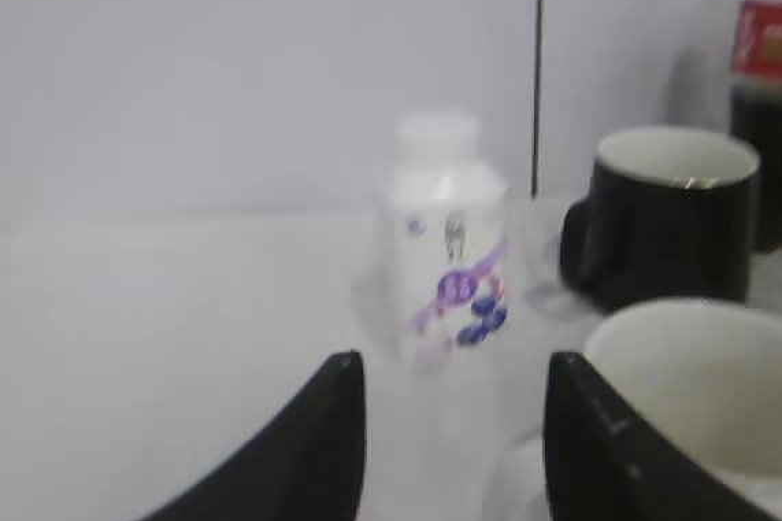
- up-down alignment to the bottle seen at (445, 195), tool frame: down: 2.2cm
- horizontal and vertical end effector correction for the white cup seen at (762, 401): right: 9.6cm and down: 5.3cm
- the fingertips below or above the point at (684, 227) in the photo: below
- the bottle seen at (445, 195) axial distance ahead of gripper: 17.5cm
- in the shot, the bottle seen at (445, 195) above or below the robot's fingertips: above
